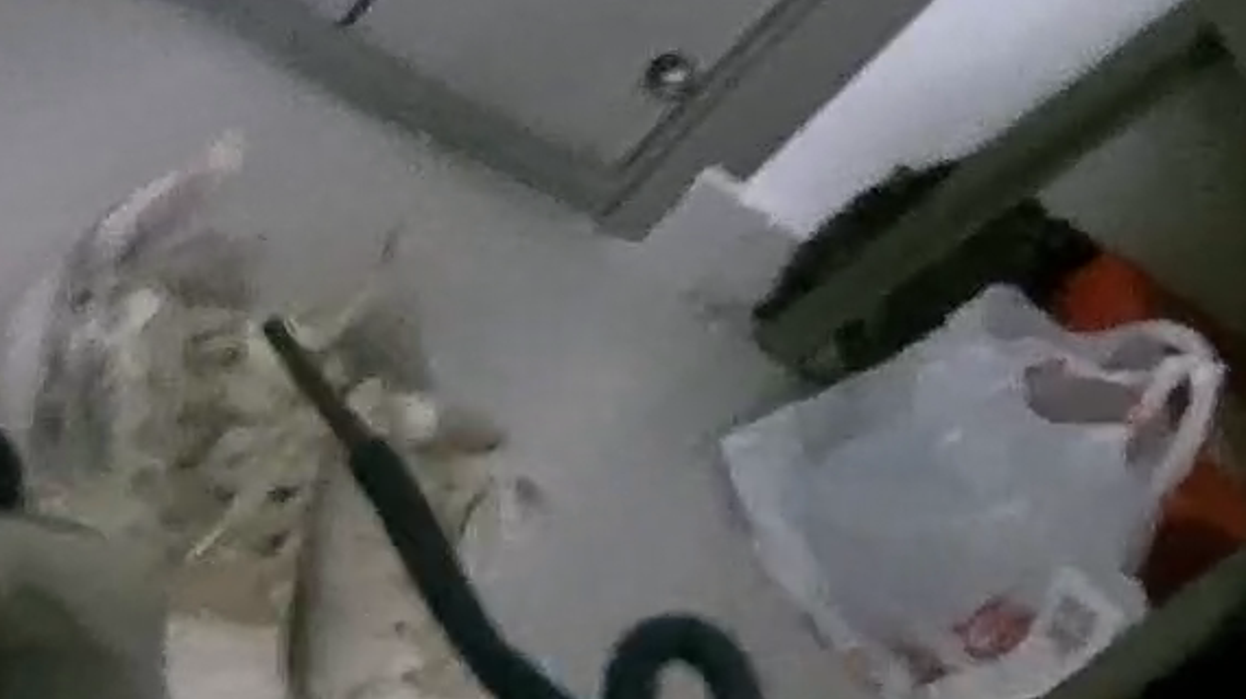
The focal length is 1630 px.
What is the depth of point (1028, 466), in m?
0.84
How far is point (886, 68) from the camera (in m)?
1.01
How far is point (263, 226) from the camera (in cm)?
77.9
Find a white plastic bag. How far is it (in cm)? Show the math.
Pixel: (965, 501)
Endpoints: (805, 609), (1223, 376)
Apparent size = √((1223 − 805)² + (609 − 376)²) = 479 px
Actual size ≈ 26.0 cm
Depth = focal length × actual size / apparent size = 1630 × 26.0 / 479 = 88.5 cm
